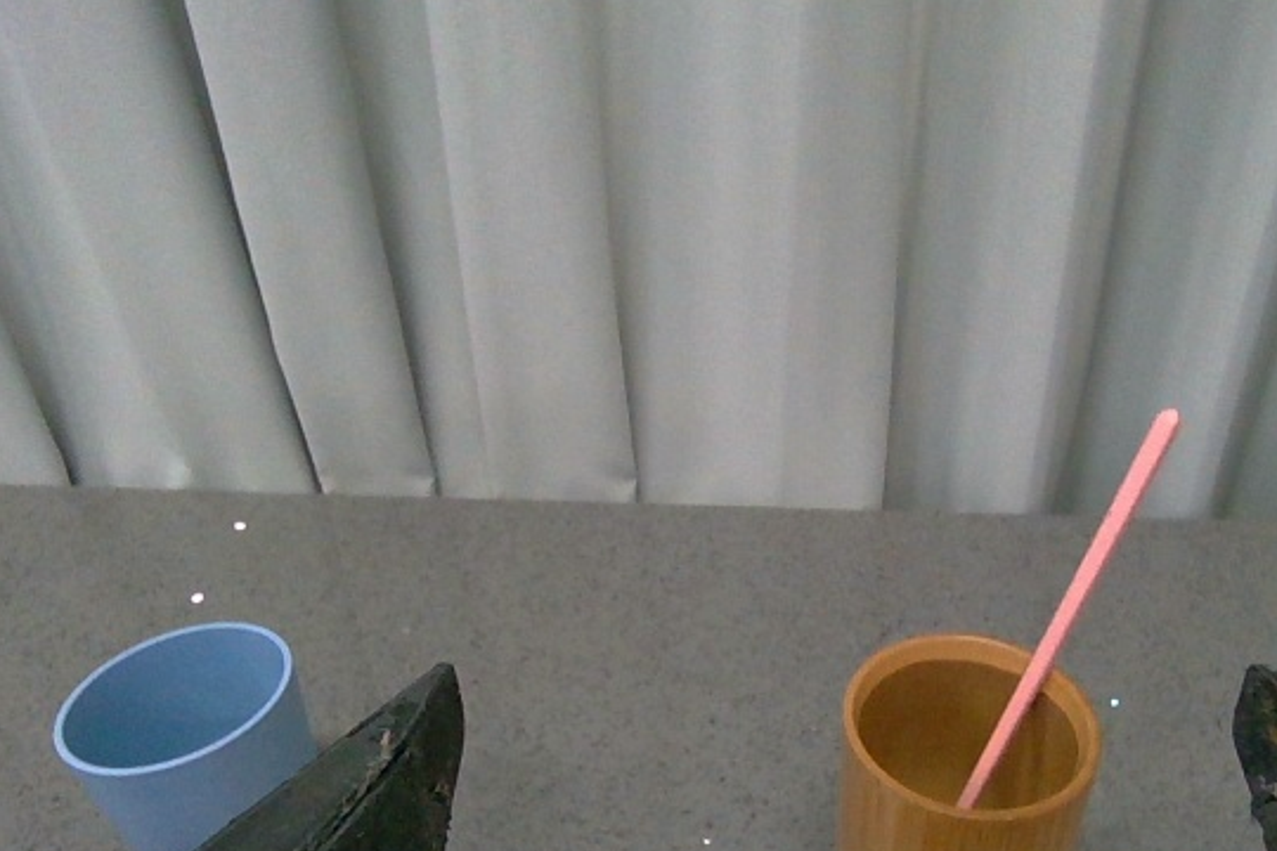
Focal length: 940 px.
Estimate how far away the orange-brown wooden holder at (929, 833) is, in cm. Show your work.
Real size ~ 7.6 cm
Opposite edges: (838, 828), (1074, 841)
Size in the image = sqrt((1074 - 838)**2 + (841 - 828)**2) = 236 px
Distance = focal length * real size / size in the image = 940 * 7.6 / 236 = 30.3 cm
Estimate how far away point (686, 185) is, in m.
0.56
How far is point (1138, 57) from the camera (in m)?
0.53
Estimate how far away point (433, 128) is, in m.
0.55
